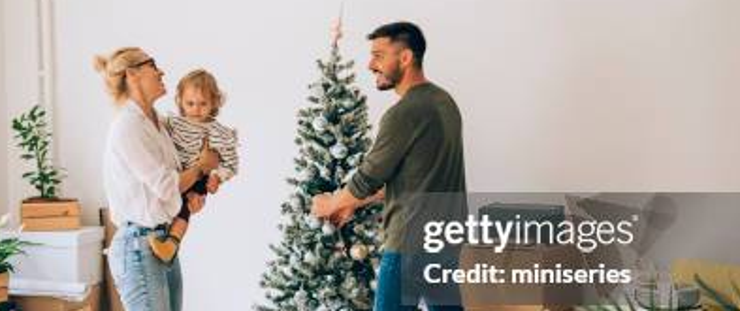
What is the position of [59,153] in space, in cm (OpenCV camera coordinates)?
(-172, -1, 486)

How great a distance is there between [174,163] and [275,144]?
127 cm

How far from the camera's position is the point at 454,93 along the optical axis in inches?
171

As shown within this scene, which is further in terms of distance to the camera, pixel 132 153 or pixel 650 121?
pixel 650 121

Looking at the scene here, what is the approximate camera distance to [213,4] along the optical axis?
181 inches

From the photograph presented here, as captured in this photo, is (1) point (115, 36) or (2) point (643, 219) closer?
(2) point (643, 219)

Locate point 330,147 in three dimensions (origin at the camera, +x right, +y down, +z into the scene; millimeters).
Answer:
(-167, -31, 3775)

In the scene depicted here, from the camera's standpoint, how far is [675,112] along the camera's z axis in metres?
4.14

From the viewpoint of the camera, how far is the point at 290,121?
454 centimetres

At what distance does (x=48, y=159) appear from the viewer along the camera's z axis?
15.8 feet

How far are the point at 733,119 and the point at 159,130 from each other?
251cm

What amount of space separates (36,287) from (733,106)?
3.37 m

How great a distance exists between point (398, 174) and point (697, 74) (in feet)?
4.98

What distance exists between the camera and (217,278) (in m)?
4.68

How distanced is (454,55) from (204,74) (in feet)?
4.44

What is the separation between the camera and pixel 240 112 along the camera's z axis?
4590mm

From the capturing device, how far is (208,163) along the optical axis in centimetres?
345

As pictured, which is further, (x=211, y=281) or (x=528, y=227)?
(x=211, y=281)

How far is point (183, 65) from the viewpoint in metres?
4.65

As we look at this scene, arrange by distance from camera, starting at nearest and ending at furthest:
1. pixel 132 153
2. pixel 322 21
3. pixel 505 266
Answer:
pixel 132 153, pixel 505 266, pixel 322 21

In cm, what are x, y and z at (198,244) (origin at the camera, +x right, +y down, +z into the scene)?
(-91, 47, 469)

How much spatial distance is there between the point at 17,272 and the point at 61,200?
42cm

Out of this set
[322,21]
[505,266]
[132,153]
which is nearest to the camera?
[132,153]
